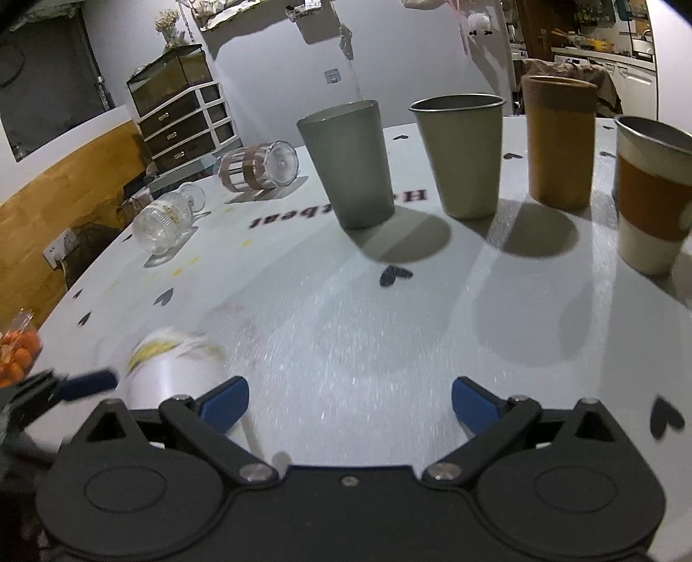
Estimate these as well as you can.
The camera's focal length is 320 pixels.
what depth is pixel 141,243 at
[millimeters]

Around 386 millimetres

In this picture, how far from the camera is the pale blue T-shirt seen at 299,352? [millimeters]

No pale blue T-shirt in view

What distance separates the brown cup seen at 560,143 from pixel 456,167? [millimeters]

Around 98 millimetres

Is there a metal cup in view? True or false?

True

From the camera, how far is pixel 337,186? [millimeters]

Around 275 millimetres

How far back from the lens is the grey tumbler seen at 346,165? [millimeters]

Around 256 millimetres

